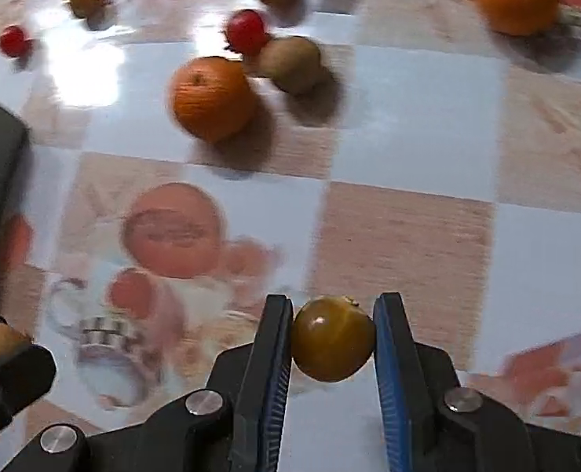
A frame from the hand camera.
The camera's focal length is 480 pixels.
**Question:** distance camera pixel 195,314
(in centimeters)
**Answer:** 19.6 centimeters

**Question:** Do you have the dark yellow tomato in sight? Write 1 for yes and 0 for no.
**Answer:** 1

